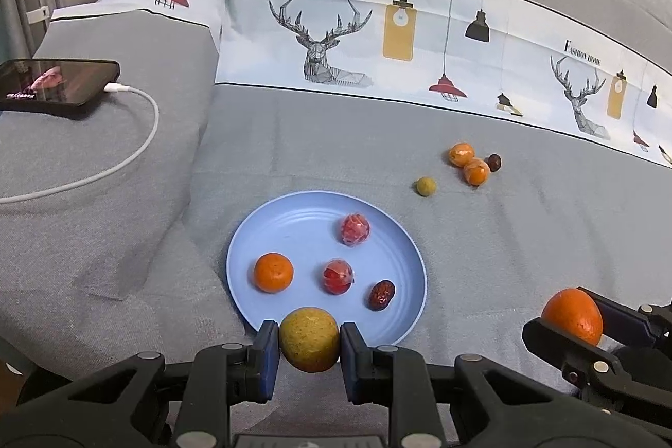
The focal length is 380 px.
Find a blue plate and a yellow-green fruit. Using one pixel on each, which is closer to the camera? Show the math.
Blue plate: at (282, 224), depth ≈ 41.1 cm
Yellow-green fruit: at (310, 339), depth ≈ 13.2 cm
Depths: 13.2 < 41.1
Closer to the camera: yellow-green fruit
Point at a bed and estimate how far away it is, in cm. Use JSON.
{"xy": [554, 244], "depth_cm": 45.9}
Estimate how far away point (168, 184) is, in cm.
32.0
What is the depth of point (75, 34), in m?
0.346
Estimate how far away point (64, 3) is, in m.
0.711
